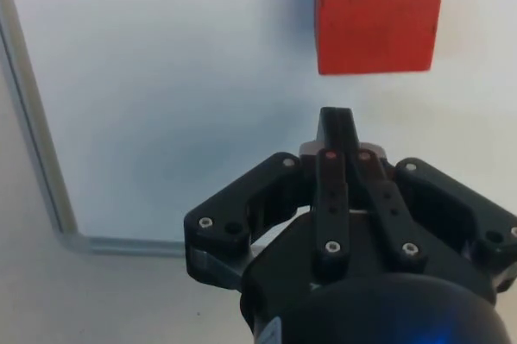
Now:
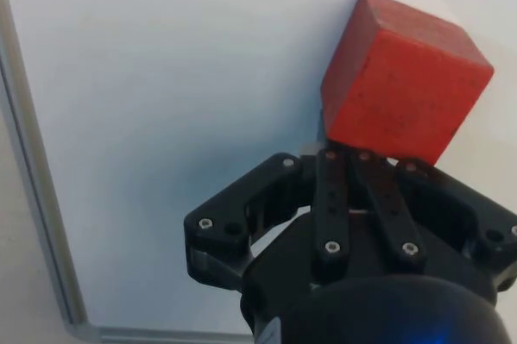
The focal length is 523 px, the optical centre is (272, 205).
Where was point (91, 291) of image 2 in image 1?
[78, 197]
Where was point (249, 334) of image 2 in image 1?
hidden
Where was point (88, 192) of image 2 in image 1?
[69, 86]
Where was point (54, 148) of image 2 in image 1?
[33, 36]
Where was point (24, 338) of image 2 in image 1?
[15, 250]
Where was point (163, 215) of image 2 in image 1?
[147, 112]
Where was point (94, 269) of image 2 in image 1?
[80, 172]
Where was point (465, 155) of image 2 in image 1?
[451, 42]
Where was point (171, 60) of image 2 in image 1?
out of view
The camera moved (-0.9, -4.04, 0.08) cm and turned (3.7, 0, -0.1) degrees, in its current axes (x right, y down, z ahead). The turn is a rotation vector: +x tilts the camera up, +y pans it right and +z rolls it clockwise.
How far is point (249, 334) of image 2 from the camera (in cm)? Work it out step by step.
Same point in image 1: hidden, so can't triangulate
Estimated depth ≈ 38.9 cm
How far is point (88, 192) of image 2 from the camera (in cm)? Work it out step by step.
Same point in image 1: (69, 86)
Lens distortion: small
With the camera's turn undone = (69, 86) rotated by (-3.7, 0, 0.1) degrees = (72, 121)
Parallax in y = 121 − 192 = -71 px
Pixels from centre = 121 − 205 = -84 px
Depth = (focal length × move down − pixels from centre × move ahead) / parallax = (523 × (-4.04) − (-84) × 0.08) / (-71) = (-2112.92 − (-6.72)) / (-71) = -2106.2 / (-71) = 29.7 cm
